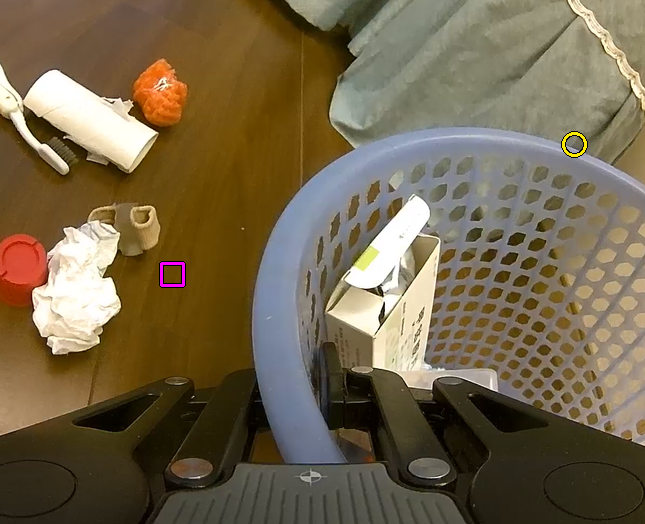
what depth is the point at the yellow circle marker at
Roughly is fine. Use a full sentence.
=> The point at the yellow circle marker appears at a camera distance of 19 in.
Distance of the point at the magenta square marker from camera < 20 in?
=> yes
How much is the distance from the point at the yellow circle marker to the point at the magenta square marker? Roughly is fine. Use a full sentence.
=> Between the point at the yellow circle marker and the point at the magenta square marker, the distance is 21 in.
